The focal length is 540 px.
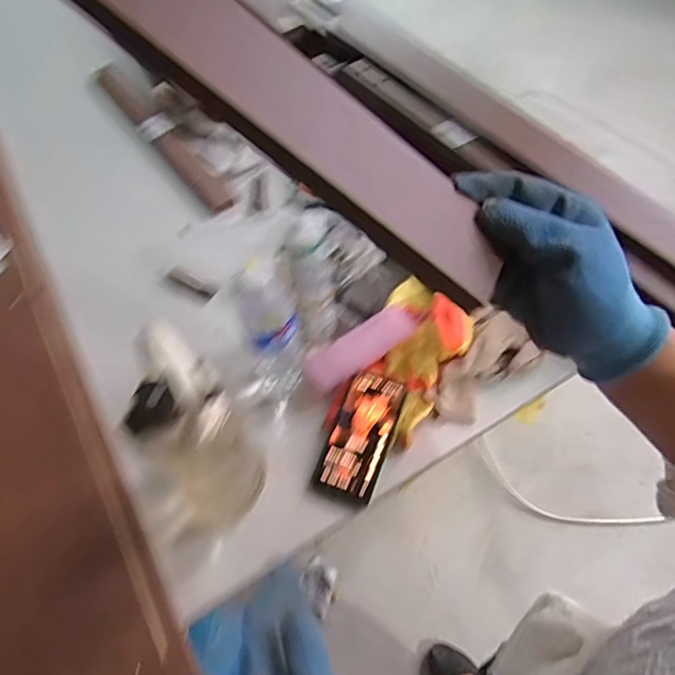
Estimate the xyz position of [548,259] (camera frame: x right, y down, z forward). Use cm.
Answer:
(12.0, -4.4, 30.8)

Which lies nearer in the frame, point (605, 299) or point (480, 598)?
point (605, 299)

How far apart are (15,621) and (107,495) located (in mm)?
154

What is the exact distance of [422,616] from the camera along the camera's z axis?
4.296 feet

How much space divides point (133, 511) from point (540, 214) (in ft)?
1.887

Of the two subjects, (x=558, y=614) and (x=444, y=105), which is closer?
(x=558, y=614)

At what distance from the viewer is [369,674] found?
1249 millimetres

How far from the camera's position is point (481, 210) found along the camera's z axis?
1.063ft

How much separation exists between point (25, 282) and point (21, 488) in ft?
1.238

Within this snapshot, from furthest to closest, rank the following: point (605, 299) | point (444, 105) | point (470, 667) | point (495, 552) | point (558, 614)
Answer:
1. point (495, 552)
2. point (470, 667)
3. point (444, 105)
4. point (558, 614)
5. point (605, 299)

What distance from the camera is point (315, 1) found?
48.39 inches

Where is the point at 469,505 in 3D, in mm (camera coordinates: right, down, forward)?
(339, 433, 1392)

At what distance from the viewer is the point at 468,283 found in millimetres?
303

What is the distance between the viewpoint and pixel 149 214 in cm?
96.5

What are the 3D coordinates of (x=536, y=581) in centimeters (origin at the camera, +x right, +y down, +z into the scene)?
(47.9, 58.7, 130.3)

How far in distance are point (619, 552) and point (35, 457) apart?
1296mm

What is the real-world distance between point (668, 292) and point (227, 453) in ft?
1.901

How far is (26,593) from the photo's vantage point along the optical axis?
58.1cm

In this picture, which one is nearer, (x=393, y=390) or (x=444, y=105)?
(x=393, y=390)

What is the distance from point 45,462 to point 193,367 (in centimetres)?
36.7

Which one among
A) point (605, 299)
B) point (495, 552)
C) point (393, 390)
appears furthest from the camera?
point (495, 552)

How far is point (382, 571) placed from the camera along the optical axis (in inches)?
53.10

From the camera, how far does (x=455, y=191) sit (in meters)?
0.324
